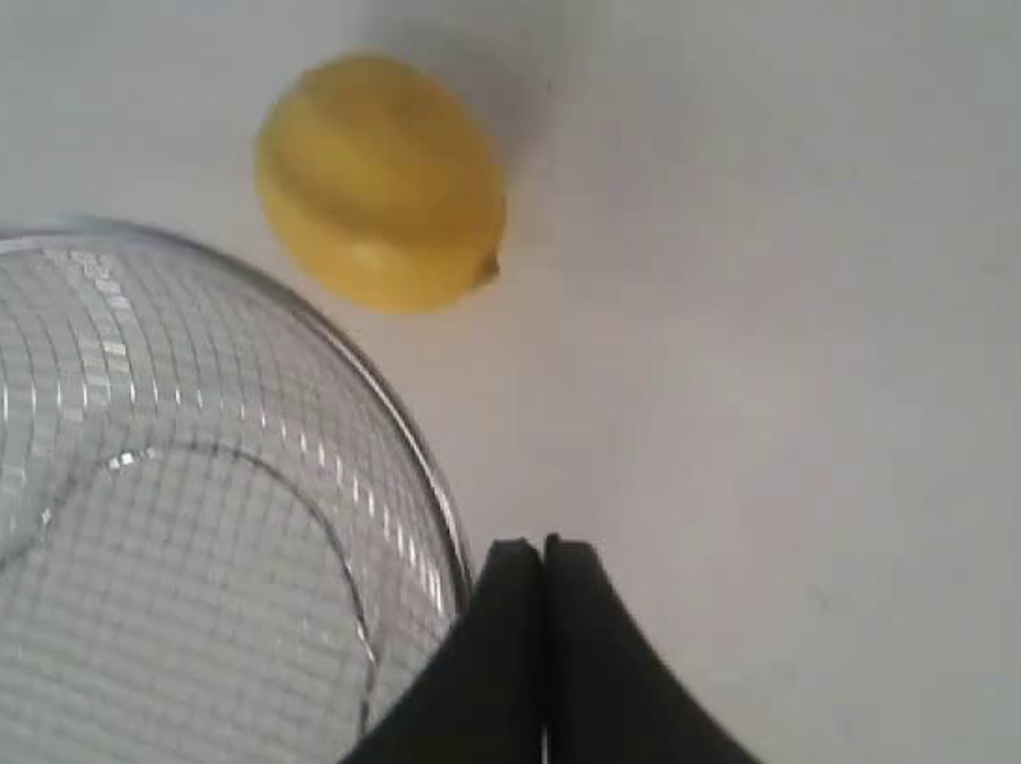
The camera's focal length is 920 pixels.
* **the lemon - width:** 6.3 cm
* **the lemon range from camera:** 20.6 cm
